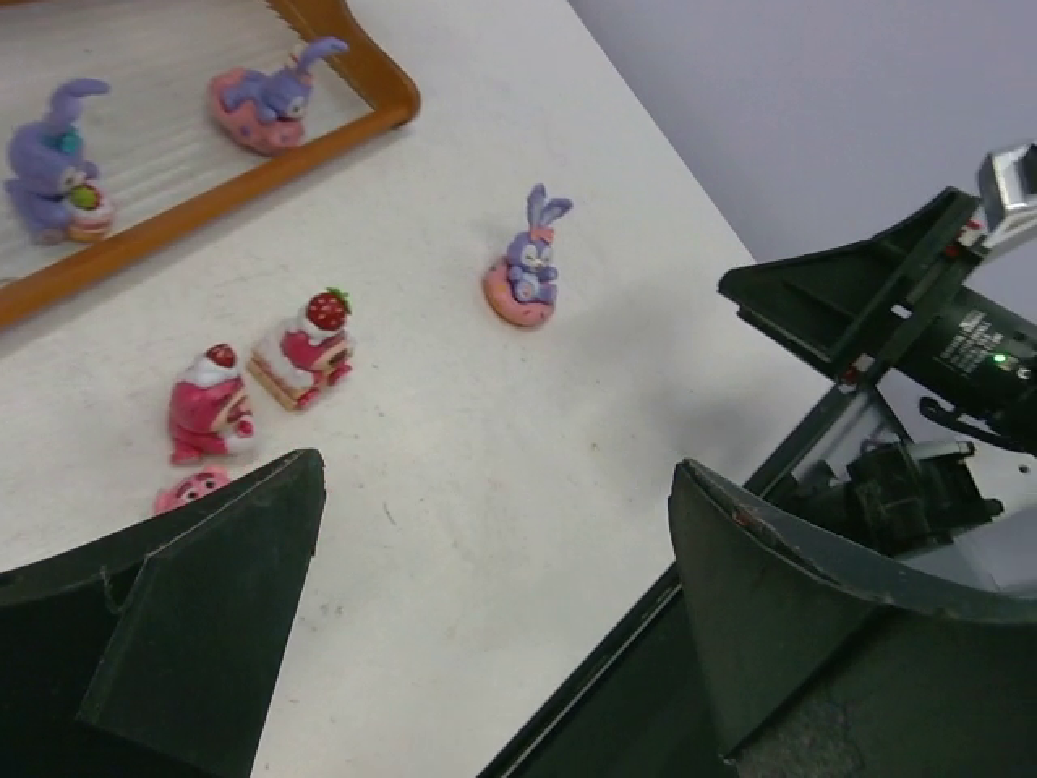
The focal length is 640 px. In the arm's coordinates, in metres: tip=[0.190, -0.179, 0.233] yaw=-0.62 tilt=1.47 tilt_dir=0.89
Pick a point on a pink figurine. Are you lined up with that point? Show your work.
Pink figurine: pixel (211, 414)
Spot straight below the gripper: (260, 632)
Error right in the image ≈ -0.053 m
Error up in the image ≈ 0.083 m
Image right, in the arm's axes = (cos(yaw), sin(yaw)) = (cos(-0.62), sin(-0.62)) = (0.814, -0.581)
Image up, in the arm's axes = (-sin(yaw), cos(yaw)) = (0.581, 0.814)
Move = error right × image right + error up × image up = -0.053 × (0.814, -0.581) + 0.083 × (0.581, 0.814) = (0.005, 0.098) m
Target = tip + move = (0.190, -0.179) + (0.005, 0.098) = (0.195, -0.081) m
Distance to move = √(0.005² + 0.098²) = 0.098 m
Lined up (within 0.02 m)? 0.098 ≥ 0.02, so no
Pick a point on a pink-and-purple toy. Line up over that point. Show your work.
Pink-and-purple toy: pixel (256, 106)
Spot straight below the gripper: (260, 632)
Error right in the image ≈ -0.083 m
Error up in the image ≈ 0.304 m
Image right, in the arm's axes = (cos(yaw), sin(yaw)) = (cos(-0.62), sin(-0.62)) = (0.814, -0.581)
Image up, in the arm's axes = (-sin(yaw), cos(yaw)) = (0.581, 0.814)
Move = error right × image right + error up × image up = -0.083 × (0.814, -0.581) + 0.304 × (0.581, 0.814) = (0.109, 0.296) m
Target = tip + move = (0.190, -0.179) + (0.109, 0.296) = (0.299, 0.117) m
Distance to move = √(0.109² + 0.296²) = 0.315 m
Lined up to begin with (within 0.02 m)? 0.315 ≥ 0.02, so no
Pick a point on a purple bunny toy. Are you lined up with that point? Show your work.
Purple bunny toy: pixel (49, 162)
Spot straight below the gripper: (260, 632)
Error right in the image ≈ -0.154 m
Error up in the image ≈ 0.181 m
Image right, in the arm's axes = (cos(yaw), sin(yaw)) = (cos(-0.62), sin(-0.62)) = (0.814, -0.581)
Image up, in the arm's axes = (-sin(yaw), cos(yaw)) = (0.581, 0.814)
Move = error right × image right + error up × image up = -0.154 × (0.814, -0.581) + 0.181 × (0.581, 0.814) = (-0.020, 0.237) m
Target = tip + move = (0.190, -0.179) + (-0.020, 0.237) = (0.170, 0.058) m
Distance to move = √((-0.020)² + 0.237²) = 0.238 m
Lined up (within 0.02 m)? 0.238 ≥ 0.02, so no
